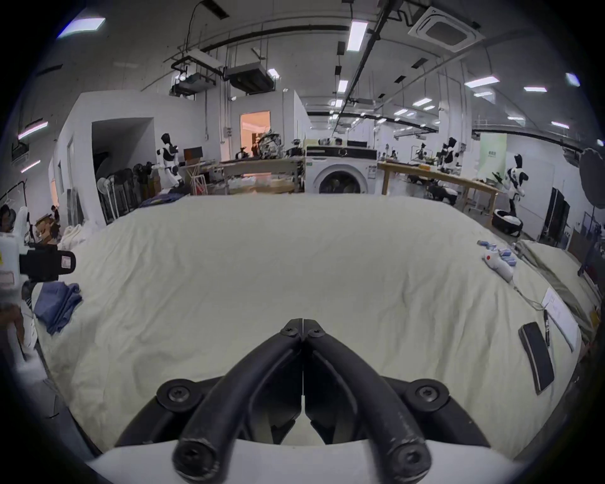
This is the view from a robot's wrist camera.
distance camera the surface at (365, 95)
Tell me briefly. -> It's 6212 mm away.
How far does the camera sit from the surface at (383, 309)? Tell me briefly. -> About 269 mm from the camera.
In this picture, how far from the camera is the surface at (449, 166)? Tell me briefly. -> The camera is 2903 mm from the surface at (449, 166).
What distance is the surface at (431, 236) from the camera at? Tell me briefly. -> Looks like 487 mm.
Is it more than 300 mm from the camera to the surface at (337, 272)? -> Yes
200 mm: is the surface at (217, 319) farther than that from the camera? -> Yes
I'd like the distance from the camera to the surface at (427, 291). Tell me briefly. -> About 289 mm.
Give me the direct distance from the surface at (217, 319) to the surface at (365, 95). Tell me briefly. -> Somewhere around 9725 mm.
